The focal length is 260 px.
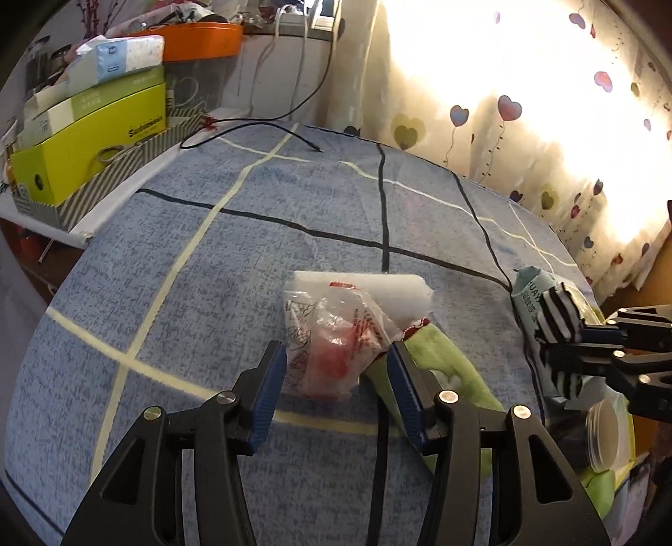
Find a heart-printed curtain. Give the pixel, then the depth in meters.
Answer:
(504, 113), 0.410 meters

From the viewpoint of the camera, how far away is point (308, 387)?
0.420 feet

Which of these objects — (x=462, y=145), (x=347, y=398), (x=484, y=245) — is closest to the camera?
(x=347, y=398)

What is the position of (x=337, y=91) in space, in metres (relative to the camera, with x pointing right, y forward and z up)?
(0.007, 0.377, 0.347)

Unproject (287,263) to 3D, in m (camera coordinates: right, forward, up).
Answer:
(-0.037, 0.198, 0.015)

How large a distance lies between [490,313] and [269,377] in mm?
219

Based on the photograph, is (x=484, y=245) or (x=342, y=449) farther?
(x=484, y=245)

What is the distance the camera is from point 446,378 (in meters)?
0.130

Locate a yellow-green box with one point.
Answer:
(92, 139)

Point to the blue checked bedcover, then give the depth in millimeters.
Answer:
(293, 201), 250 millimeters

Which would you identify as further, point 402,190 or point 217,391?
point 402,190

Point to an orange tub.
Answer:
(201, 40)

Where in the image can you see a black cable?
(266, 123)

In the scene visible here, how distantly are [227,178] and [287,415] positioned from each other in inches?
9.59

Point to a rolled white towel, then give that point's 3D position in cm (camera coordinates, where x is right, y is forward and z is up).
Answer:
(395, 289), at (4.2, 17.6, -0.5)

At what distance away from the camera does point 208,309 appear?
0.157 metres

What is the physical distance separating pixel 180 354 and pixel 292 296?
0.080m

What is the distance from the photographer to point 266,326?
0.161m

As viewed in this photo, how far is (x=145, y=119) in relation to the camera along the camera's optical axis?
27.3 centimetres

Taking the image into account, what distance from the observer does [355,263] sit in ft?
0.707

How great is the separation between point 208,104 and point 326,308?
1.872ft

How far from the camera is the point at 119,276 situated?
0.149 metres

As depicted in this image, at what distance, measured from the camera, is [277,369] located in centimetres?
10.2
